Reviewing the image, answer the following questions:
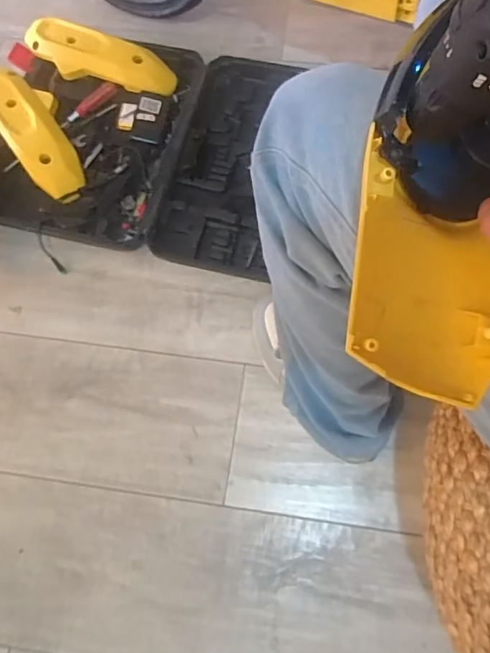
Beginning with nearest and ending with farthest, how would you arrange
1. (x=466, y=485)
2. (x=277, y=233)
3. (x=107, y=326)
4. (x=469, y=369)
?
(x=469, y=369)
(x=277, y=233)
(x=466, y=485)
(x=107, y=326)

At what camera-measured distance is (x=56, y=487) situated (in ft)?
2.77

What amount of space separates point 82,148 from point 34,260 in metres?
0.22

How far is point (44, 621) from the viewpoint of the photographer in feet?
2.63

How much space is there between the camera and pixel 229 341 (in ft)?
2.81

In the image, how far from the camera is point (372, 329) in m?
0.31

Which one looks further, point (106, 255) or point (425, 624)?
point (106, 255)

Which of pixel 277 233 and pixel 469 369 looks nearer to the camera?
pixel 469 369

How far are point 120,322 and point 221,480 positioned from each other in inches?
11.40

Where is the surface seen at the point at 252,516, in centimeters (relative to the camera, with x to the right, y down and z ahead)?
(1.6, 25.6, 80.6)

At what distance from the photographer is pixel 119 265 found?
0.90 meters

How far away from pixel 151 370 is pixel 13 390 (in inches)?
8.40

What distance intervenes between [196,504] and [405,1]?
78.6 cm

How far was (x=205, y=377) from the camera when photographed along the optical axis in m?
0.85

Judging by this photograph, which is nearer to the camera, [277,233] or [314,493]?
[277,233]

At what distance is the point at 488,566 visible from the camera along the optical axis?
1.546ft

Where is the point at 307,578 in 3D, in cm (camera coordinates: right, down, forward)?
(9.1, 32.8, 77.9)

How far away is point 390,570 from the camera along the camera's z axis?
0.77 meters

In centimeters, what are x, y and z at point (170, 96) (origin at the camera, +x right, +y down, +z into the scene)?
(-13.8, -43.8, 93.1)

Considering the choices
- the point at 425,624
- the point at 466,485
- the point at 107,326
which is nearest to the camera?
the point at 466,485

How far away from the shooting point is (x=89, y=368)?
870mm

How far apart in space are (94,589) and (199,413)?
25.7 centimetres

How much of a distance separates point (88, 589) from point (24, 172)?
63.9 centimetres
